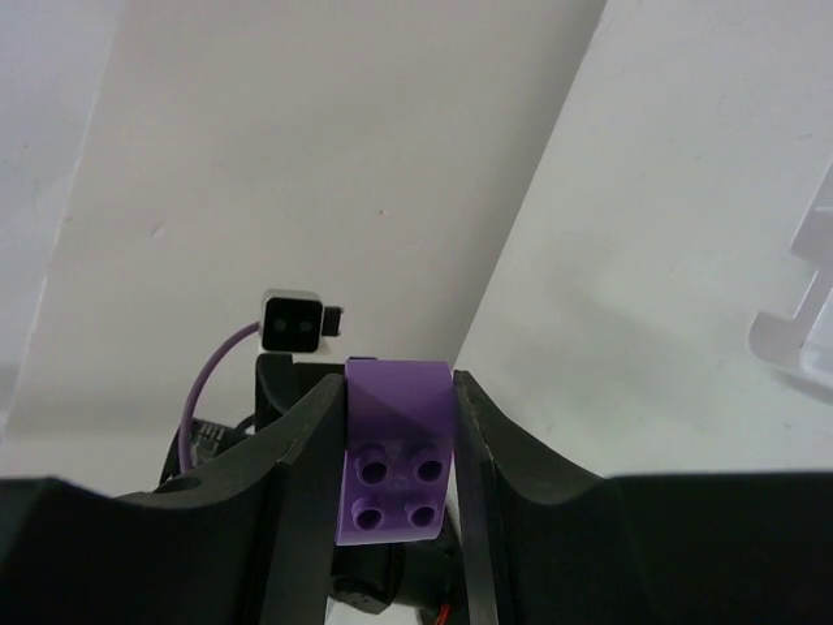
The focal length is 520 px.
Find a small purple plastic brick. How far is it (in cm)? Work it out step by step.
Location: (400, 400)
Edges: (393, 542), (402, 361)
Apparent size = √((402 − 393)² + (542 − 361)²) = 181 px
Actual size ≈ 5.2 cm
Depth = focal length × actual size / apparent size = 520 × 5.2 / 181 = 14.9 cm
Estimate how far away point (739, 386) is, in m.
0.292
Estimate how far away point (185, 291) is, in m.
0.702
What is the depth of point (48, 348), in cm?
68.4
